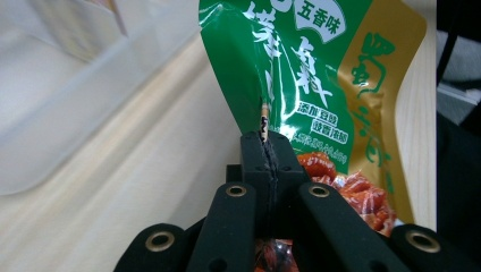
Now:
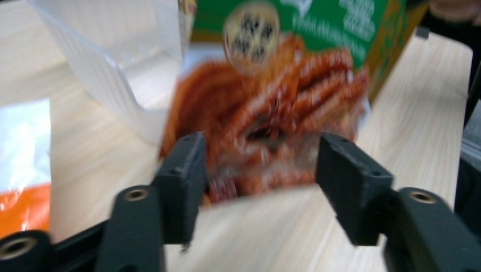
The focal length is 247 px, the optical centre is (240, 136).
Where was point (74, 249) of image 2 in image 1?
on the gripper
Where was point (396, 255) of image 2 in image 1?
on the gripper
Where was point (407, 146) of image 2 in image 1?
hidden
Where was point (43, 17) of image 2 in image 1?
out of view
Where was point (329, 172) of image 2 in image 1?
on the gripper
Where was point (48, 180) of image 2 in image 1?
out of view
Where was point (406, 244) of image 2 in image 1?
on the gripper
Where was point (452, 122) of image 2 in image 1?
[423, 72]
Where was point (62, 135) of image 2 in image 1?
out of view
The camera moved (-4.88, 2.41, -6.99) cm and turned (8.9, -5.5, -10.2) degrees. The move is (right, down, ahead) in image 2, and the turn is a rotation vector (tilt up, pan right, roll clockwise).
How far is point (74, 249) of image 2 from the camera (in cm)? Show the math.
Same point in image 1: it moves with the camera, so can't triangulate
Estimated depth ~ 5.8 cm
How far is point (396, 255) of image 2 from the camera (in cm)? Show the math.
Same point in image 1: it moves with the camera, so can't triangulate
Estimated depth ~ 6.7 cm
